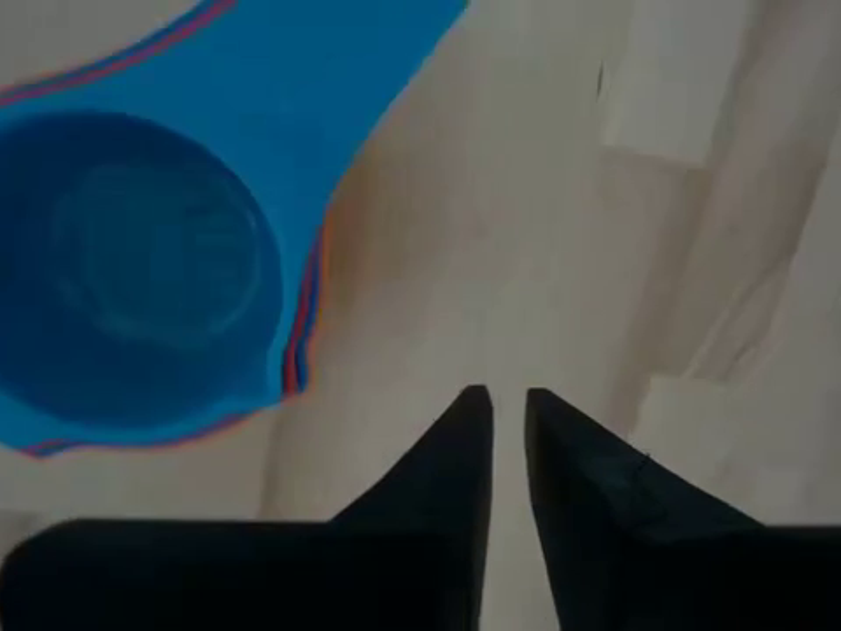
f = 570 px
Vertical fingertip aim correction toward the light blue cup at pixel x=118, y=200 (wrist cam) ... Up.
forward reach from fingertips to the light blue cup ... 4 centimetres.
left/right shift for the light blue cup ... 9 centimetres to the left.
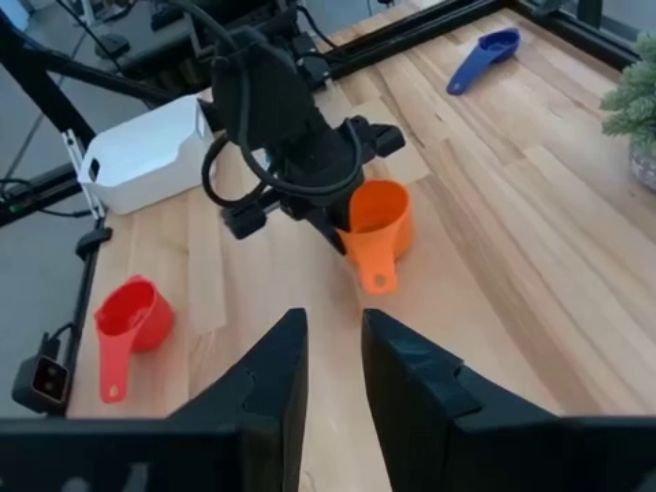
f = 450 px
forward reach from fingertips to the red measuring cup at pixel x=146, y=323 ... 32 centimetres.
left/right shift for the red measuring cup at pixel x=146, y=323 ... 17 centimetres to the left.
